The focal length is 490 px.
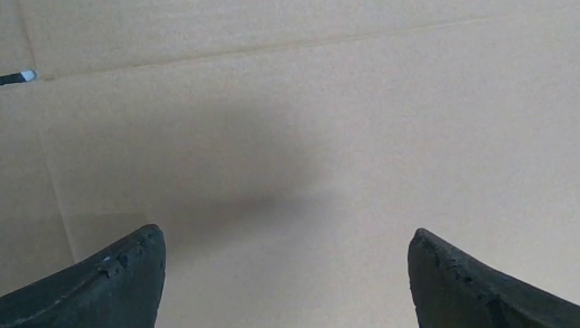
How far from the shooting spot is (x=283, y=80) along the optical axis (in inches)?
6.51

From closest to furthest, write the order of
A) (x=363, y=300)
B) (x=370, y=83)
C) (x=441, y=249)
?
(x=441, y=249) < (x=370, y=83) < (x=363, y=300)

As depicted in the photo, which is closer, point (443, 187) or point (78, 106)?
point (78, 106)

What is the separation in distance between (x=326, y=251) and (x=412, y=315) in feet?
0.212

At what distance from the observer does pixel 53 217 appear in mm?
144

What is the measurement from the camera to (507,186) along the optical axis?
0.230m

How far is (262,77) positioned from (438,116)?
0.264ft

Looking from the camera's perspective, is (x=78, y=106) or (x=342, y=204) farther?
(x=342, y=204)

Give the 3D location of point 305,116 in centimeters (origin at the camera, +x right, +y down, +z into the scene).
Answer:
(0.5, -1.7, 17.2)

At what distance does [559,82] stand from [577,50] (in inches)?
0.66

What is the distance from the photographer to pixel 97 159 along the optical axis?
0.145m

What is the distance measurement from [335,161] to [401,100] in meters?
0.036

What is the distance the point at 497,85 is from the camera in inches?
8.25

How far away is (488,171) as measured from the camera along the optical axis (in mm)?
221

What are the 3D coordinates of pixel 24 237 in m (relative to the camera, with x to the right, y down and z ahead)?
(-0.079, 0.022, 0.142)

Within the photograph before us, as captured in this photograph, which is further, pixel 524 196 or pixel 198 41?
pixel 524 196

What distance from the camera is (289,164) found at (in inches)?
6.87

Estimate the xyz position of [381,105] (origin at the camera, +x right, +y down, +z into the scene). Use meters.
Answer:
(0.035, -0.022, 0.185)

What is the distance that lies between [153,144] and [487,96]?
14.2cm

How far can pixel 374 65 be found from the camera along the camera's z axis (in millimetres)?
179

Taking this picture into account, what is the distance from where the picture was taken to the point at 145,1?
14.0 cm

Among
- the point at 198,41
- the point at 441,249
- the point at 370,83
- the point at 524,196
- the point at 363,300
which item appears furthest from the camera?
the point at 524,196

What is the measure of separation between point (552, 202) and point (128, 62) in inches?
8.59
